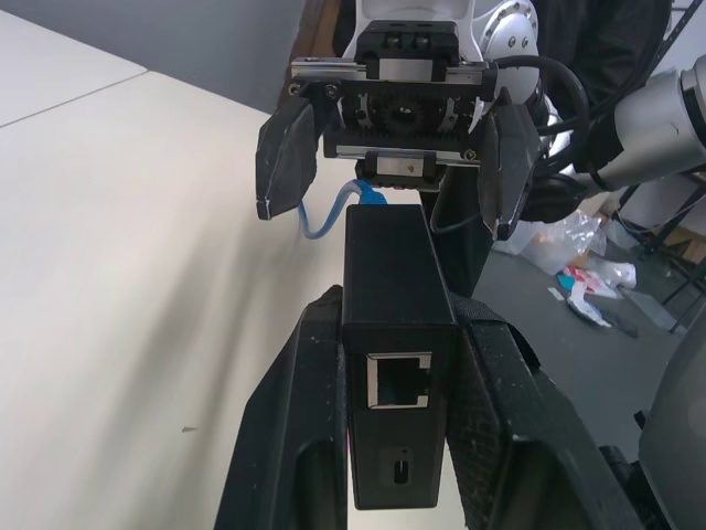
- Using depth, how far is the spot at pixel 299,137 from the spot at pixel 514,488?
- 0.13 m.
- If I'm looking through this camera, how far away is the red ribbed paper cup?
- No red ribbed paper cup visible.
